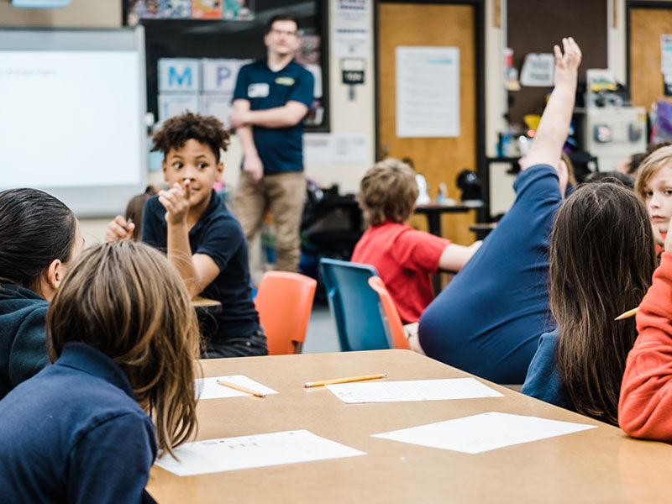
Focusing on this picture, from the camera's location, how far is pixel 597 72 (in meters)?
8.62

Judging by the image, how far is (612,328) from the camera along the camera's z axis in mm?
1837

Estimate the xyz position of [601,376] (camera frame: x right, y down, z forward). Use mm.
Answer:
(477, 225, 1805)

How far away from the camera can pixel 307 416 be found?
1723 mm

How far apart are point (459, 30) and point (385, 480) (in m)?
7.31

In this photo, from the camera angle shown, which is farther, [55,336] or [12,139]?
[12,139]

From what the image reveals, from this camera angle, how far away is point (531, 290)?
2.53m

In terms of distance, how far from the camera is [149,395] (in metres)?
1.50

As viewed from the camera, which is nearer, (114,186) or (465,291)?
(465,291)

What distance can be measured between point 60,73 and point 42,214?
5.18 m

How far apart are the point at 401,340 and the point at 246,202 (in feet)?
13.5

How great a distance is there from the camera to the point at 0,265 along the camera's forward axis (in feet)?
6.05

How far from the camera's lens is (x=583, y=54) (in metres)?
8.56

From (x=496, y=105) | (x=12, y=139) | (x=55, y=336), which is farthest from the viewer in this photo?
(x=496, y=105)

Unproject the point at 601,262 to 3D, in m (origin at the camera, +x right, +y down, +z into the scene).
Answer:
(0.50, 0.02, 1.89)

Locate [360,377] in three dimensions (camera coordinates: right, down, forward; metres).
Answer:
(0.05, 0.25, 2.03)

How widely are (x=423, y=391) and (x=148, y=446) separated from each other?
701mm

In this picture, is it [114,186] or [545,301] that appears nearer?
[545,301]

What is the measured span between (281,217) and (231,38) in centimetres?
147

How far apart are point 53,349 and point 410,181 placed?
2.44 m

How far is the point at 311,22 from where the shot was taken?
7.63 metres

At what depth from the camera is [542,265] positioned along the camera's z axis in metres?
2.51

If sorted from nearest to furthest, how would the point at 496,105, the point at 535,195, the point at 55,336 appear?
the point at 55,336, the point at 535,195, the point at 496,105
